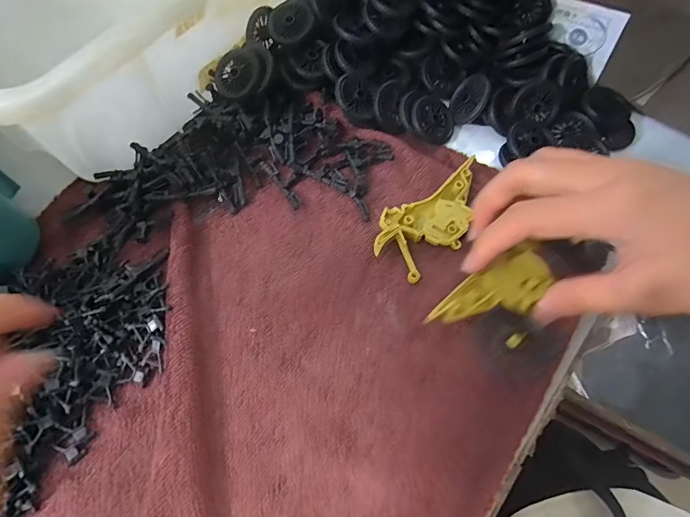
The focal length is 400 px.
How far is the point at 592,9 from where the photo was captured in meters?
0.292

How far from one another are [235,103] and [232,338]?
0.178 m

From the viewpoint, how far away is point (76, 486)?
0.224m

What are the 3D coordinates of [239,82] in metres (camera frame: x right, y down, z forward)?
(-0.081, -0.135, 0.304)

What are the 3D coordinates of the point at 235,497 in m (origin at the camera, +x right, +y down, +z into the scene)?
(-0.060, 0.132, 0.219)

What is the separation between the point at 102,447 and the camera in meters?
0.232

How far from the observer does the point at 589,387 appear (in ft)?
2.649

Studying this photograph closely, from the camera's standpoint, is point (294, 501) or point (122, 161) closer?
point (294, 501)

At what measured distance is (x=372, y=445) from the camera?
0.229 metres

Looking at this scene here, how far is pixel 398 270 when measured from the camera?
0.893 feet

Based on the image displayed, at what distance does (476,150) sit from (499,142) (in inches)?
0.71

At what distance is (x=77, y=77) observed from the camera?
22.1cm

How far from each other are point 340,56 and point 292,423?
0.890 feet

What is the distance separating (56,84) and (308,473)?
254 mm

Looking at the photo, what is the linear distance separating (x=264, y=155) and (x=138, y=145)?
90 mm

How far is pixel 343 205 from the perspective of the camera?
295 mm

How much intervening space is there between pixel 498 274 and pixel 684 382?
29.45 inches

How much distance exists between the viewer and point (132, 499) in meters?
0.221

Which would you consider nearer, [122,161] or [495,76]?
[122,161]

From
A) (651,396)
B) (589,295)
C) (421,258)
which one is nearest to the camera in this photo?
(589,295)

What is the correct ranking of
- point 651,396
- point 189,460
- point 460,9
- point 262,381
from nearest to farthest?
point 189,460 → point 262,381 → point 460,9 → point 651,396

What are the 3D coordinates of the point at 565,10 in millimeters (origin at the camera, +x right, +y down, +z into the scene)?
(168, -190, 304)
